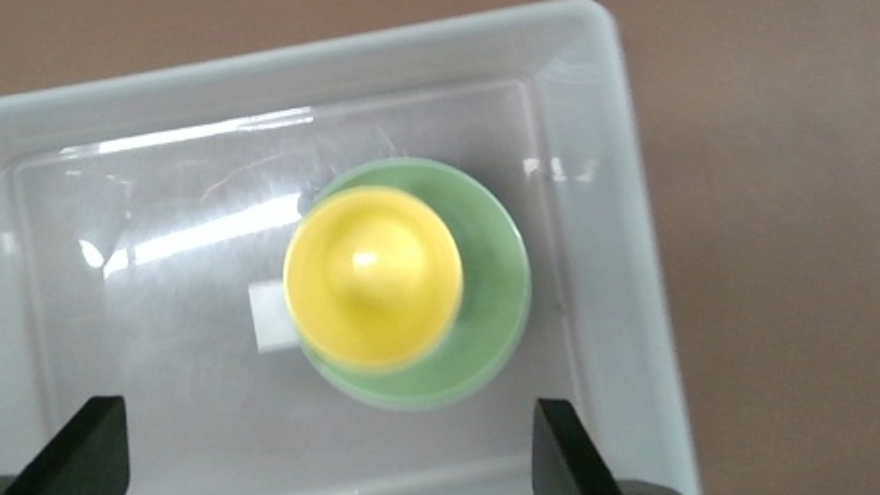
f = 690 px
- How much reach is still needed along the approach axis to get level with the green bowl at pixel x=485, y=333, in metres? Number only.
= 0.171
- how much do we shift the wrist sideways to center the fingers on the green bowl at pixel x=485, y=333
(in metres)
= 0.064 right
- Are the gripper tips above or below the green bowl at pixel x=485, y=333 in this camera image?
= below
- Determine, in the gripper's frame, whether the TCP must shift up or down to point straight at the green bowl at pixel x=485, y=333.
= down
